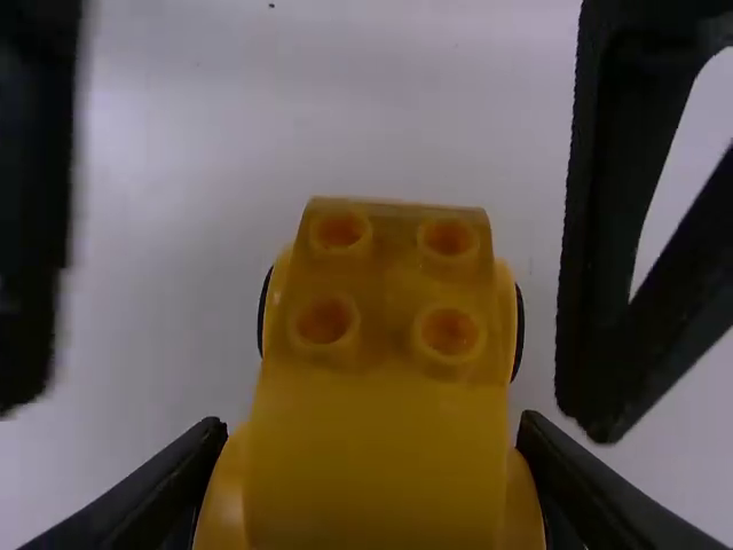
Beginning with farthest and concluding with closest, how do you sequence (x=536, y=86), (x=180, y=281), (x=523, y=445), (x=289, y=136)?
(x=536, y=86) → (x=289, y=136) → (x=180, y=281) → (x=523, y=445)

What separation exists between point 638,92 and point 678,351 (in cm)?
4.6

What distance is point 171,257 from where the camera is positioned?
148 millimetres

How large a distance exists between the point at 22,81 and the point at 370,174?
4.63 inches

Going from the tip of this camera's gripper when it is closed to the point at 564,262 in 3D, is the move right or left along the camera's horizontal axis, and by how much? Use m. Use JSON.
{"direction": "right", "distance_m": 0.036}

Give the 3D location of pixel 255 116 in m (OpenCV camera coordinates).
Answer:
(-0.050, -0.073, 0.201)

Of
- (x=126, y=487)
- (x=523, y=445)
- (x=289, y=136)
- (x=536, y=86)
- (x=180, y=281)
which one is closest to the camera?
(x=126, y=487)

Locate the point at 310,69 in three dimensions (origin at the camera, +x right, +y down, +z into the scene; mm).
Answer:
(-29, -107, 227)

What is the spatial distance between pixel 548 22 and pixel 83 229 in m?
0.269

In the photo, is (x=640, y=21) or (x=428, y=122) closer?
(x=640, y=21)

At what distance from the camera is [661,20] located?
6.4 cm

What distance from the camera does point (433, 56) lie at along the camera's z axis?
236mm

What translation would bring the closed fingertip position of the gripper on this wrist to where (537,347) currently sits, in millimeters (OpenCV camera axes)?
(47, -16, 31)

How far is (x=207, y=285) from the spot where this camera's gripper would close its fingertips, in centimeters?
7.5

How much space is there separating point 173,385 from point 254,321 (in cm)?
2.8

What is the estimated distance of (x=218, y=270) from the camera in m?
0.144

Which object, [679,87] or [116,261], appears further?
[116,261]

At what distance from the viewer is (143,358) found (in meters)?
0.124

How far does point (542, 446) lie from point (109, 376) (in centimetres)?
10.9

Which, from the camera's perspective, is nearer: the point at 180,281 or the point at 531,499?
the point at 531,499

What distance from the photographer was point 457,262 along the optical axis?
0.065 metres

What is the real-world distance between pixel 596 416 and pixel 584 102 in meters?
0.055

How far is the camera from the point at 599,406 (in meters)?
0.069

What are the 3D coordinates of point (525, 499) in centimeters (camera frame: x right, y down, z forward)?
(2.6, 3.6, 7.4)

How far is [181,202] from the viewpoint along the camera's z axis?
165 mm

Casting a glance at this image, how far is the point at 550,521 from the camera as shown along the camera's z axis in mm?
80

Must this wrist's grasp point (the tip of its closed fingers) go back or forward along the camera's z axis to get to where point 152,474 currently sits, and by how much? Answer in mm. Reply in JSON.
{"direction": "back", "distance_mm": 26}
